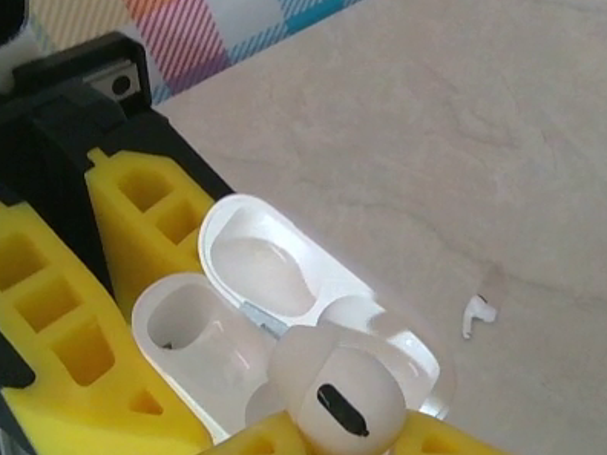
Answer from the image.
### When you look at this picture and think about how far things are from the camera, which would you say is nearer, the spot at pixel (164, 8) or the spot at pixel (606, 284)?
The spot at pixel (606, 284) is nearer.

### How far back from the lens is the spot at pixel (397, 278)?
About 47.5 cm from the camera.

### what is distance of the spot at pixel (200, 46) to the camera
I'd estimate 75.1 cm.

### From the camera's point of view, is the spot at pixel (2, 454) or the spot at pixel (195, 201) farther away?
The spot at pixel (2, 454) is deeper.

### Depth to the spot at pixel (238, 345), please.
The spot at pixel (238, 345) sits about 12.2 cm away.

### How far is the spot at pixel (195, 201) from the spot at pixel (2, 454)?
Estimated: 42.1 cm.

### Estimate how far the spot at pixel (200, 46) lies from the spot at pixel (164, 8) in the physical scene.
They're about 6.6 cm apart.

